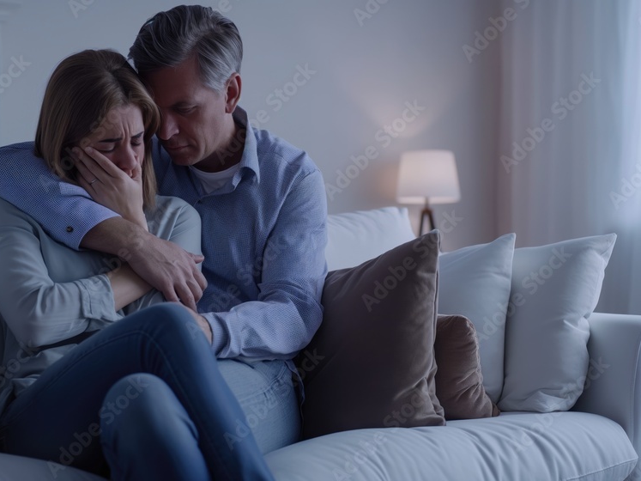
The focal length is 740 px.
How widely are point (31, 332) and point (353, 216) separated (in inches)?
47.5

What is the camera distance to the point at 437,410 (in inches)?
63.1

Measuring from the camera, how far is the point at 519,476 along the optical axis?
148 cm

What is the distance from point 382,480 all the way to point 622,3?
2.87m

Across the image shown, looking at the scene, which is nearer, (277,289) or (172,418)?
(172,418)

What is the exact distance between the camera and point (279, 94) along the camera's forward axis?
3.75m

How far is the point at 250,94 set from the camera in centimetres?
366

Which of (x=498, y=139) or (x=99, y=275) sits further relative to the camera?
(x=498, y=139)

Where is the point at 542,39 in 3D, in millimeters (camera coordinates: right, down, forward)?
(1164, -1050, 3905)

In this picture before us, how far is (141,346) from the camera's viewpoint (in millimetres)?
1161

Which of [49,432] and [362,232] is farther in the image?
[362,232]

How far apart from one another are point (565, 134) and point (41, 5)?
2.55m

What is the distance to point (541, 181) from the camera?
3.92m

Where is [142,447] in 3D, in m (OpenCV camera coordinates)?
(-0.24, 0.29, 1.02)

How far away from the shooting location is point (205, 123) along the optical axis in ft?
5.40

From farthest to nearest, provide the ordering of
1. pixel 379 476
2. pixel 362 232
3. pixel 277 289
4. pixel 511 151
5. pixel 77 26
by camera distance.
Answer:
pixel 511 151 > pixel 77 26 > pixel 362 232 > pixel 277 289 > pixel 379 476

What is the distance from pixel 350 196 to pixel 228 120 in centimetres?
229

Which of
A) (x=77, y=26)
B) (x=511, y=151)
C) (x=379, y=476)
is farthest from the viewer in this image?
(x=511, y=151)

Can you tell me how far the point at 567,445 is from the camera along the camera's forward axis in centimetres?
158

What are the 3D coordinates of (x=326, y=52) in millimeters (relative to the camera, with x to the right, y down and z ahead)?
(31, -982, 3897)

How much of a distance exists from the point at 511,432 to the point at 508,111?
3.00m

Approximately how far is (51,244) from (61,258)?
0.11 ft

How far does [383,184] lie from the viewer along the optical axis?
13.3 ft
